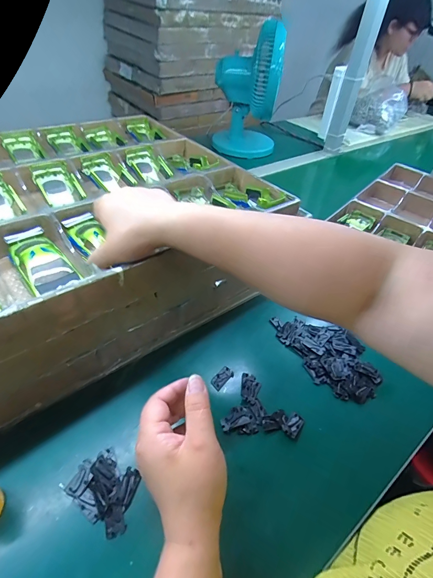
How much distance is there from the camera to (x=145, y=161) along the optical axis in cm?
58.5

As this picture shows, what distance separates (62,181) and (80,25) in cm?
122.5

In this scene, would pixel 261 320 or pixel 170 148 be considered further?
pixel 170 148

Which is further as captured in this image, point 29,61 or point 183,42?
point 29,61

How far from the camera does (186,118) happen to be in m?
1.271

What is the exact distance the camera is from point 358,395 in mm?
426

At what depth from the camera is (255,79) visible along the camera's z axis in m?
0.841

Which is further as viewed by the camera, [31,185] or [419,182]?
[419,182]

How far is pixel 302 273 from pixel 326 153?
88.8cm

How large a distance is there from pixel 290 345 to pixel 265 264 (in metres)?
0.218

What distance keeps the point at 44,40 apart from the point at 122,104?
0.435 meters

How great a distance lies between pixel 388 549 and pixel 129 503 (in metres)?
0.234

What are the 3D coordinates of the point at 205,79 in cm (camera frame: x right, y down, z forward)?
(-4.1, -79.1, 120.8)

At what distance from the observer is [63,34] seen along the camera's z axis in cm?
133.7

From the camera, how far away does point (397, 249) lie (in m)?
0.273

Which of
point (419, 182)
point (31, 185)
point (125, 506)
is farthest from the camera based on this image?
point (419, 182)

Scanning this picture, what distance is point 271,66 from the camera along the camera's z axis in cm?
80.1

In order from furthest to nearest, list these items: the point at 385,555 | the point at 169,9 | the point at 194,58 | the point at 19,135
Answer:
the point at 194,58 → the point at 169,9 → the point at 19,135 → the point at 385,555

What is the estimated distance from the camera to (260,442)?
37.9 cm

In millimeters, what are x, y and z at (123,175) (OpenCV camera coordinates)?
(-153, -185, 525)

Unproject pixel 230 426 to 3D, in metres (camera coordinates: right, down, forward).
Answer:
(0.017, 0.164, 0.383)

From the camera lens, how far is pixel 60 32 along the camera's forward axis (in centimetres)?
133.3

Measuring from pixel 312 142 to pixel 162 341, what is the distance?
3.047 feet
